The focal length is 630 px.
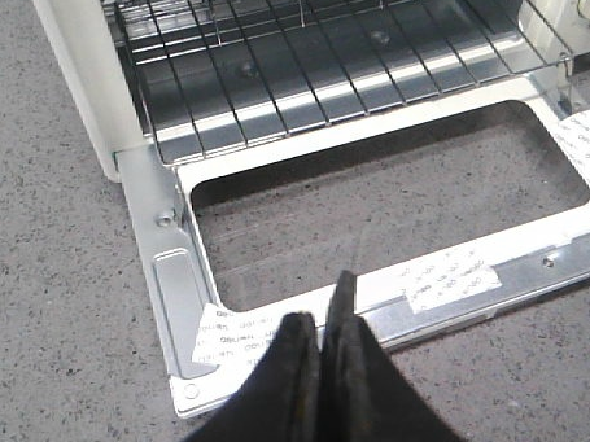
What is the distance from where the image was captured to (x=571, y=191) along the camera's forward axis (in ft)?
1.281

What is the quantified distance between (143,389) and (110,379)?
0.018 m

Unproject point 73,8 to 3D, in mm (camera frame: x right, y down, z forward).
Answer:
(-98, -94, 288)

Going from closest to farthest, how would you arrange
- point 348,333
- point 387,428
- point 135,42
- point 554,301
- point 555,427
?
1. point 387,428
2. point 348,333
3. point 555,427
4. point 554,301
5. point 135,42

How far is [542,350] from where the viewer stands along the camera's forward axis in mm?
337

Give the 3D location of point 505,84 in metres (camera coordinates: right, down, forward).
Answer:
(0.137, -0.089, 0.408)

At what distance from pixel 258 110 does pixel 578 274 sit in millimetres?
206

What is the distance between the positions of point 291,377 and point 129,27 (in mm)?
396

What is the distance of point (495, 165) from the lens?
1.355 ft

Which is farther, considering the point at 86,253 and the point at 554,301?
the point at 86,253

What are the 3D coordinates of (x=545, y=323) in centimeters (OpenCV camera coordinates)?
(13.8, 5.7, 34.6)

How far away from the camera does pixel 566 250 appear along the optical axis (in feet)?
1.099

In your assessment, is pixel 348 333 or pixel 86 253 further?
pixel 86 253

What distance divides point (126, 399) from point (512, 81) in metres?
0.302

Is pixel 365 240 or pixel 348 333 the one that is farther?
pixel 365 240

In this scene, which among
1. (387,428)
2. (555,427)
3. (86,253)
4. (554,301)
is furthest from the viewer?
(86,253)

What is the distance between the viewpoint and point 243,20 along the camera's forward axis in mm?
448

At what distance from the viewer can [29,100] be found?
0.463 meters

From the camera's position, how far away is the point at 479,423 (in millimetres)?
316

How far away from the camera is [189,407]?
292 millimetres

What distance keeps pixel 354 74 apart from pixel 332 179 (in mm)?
69

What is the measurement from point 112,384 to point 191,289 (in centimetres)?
6.6

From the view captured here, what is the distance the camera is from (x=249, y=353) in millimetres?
304
